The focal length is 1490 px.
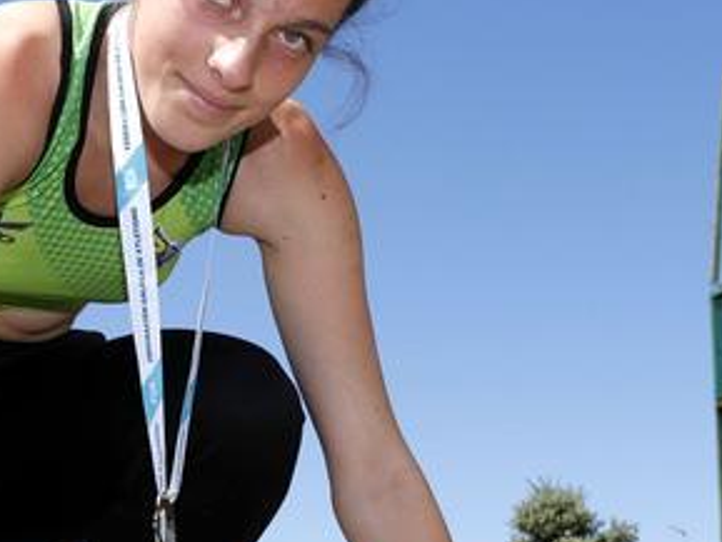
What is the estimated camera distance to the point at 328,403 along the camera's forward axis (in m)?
2.44

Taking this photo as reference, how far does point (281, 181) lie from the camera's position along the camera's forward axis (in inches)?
95.8

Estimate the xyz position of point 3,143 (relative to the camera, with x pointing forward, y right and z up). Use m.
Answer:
(2.00, -0.48, 0.17)

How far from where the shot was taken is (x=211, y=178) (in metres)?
2.32

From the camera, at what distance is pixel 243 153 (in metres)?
2.40

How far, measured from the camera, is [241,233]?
248 cm

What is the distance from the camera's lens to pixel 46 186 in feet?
7.12

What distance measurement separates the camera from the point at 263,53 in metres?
2.01

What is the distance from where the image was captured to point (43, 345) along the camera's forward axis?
2.56 metres

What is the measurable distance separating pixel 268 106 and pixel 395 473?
642 millimetres

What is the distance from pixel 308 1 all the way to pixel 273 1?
0.19 feet

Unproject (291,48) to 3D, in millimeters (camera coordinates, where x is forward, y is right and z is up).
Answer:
(2050, -97, 305)

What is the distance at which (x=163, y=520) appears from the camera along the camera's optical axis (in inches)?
84.6

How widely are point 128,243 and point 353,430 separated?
58 centimetres

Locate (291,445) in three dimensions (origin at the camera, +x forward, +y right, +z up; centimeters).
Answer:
(249, -12, -29)

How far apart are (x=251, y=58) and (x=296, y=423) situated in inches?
28.9
